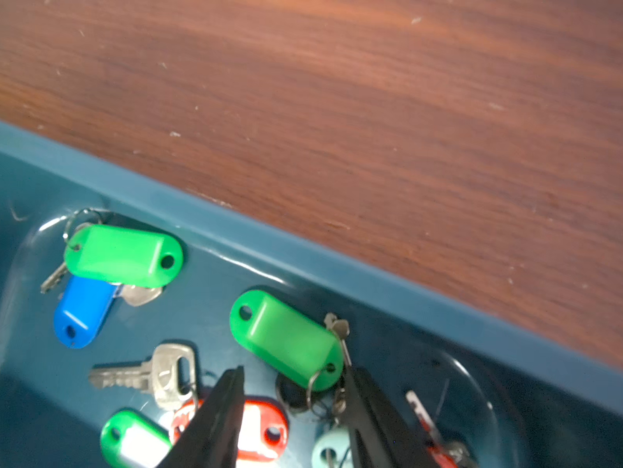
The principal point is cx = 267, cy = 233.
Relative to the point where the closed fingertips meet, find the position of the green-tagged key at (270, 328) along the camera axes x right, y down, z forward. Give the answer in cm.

(-0.5, -1.4, 1.2)

